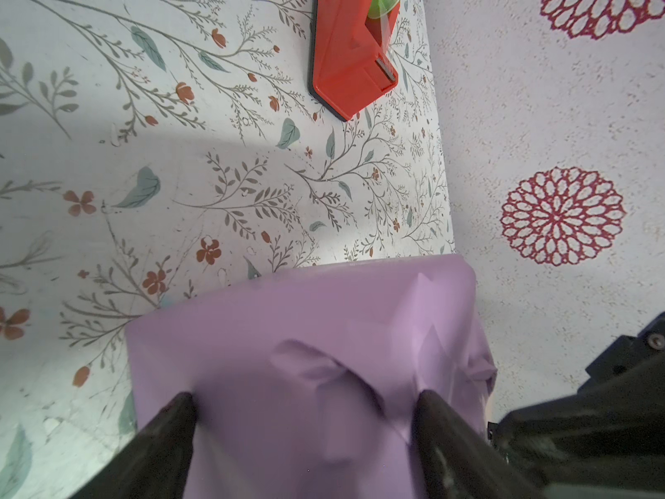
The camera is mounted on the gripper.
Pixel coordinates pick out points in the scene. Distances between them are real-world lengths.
| distance between the point at (126,128) and the point at (570,283) | 65.6 centimeters |
| distance between the red tape dispenser at pixel (347,56) and the point at (285,90) | 6.5 centimeters |
| distance between the point at (144,211) and the point at (364,347) | 13.1 centimeters |
| distance between the point at (515,257) and the point at (594,340) | 16.9 centimeters |
